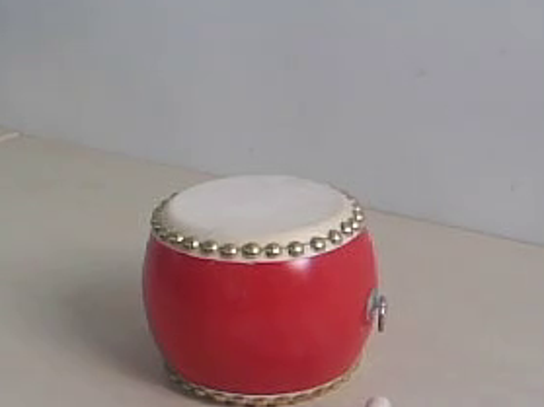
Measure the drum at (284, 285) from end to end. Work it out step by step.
Real size ≈ 13.4 cm
Edges: (146, 311), (376, 268)
Size in pixels = √((376 − 146)² + (311 − 268)²) = 234 px
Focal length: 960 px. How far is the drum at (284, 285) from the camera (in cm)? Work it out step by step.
Distance from the camera = focal length × real size / size in pixels = 960 × 13.4 / 234 = 55.0 cm
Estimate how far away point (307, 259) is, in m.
0.514
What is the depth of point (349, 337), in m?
0.542
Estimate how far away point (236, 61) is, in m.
0.888
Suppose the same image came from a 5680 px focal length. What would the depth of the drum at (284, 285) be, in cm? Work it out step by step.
Distance from the camera = focal length × real size / size in pixels = 5680 × 13.4 / 234 = 325.3 cm
